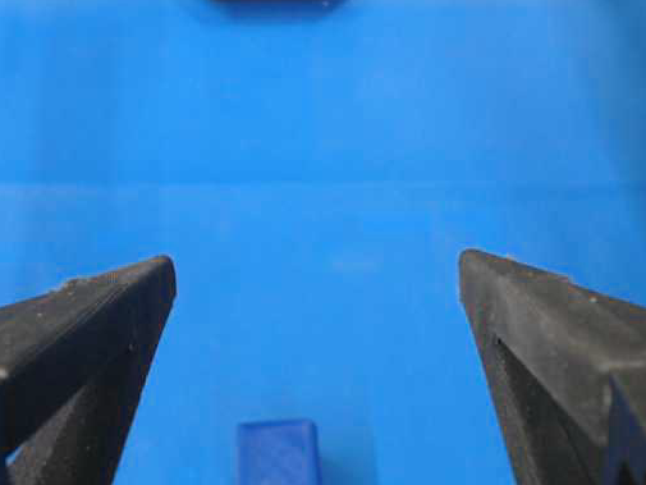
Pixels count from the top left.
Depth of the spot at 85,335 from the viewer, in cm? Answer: 11.3
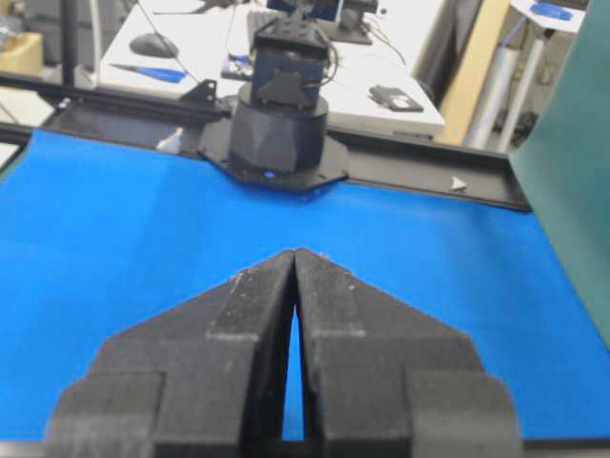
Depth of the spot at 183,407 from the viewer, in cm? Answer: 7.9
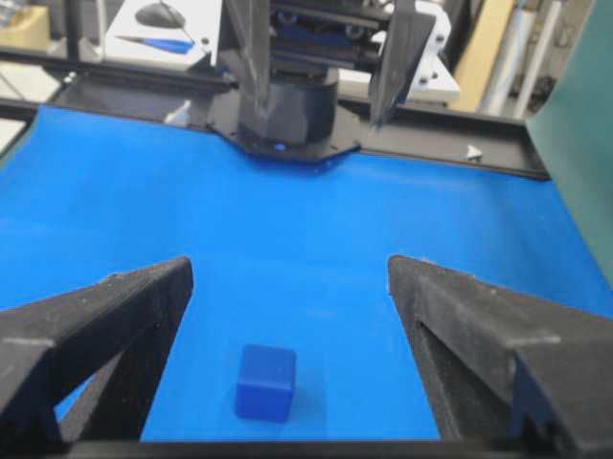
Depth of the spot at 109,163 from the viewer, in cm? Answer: 68.8
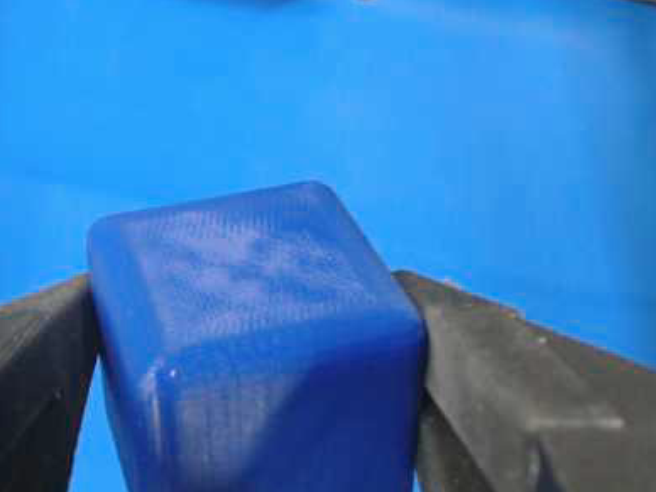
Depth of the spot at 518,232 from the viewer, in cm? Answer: 58.4
